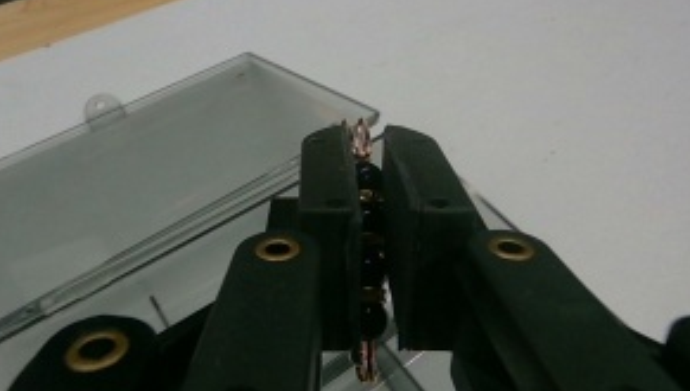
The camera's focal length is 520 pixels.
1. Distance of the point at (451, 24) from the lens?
35.5 cm
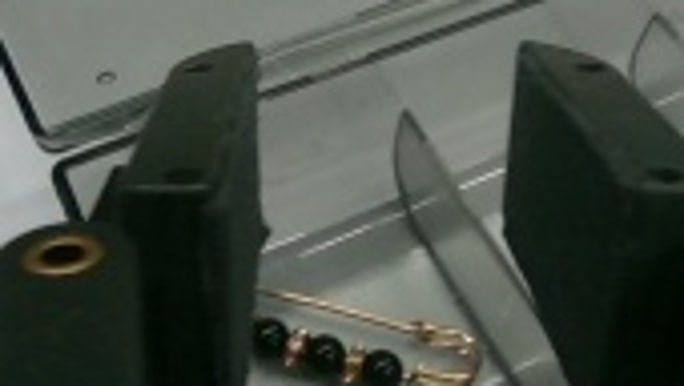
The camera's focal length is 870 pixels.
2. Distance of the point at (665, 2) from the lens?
17.9 cm
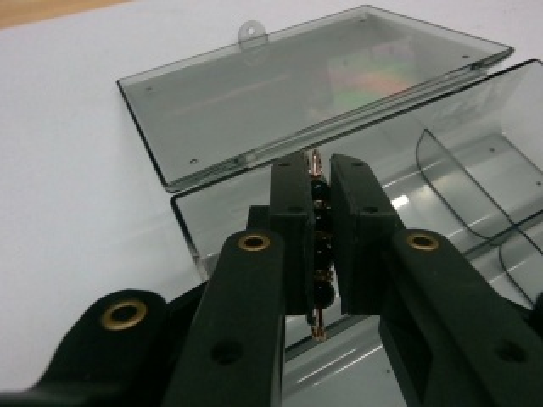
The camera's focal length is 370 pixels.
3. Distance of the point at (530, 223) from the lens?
15.9 cm
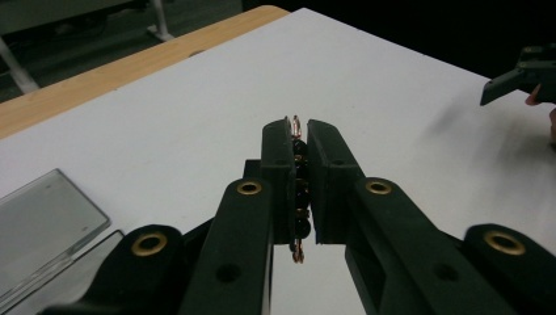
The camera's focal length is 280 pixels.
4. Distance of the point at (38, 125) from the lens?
32.3 cm
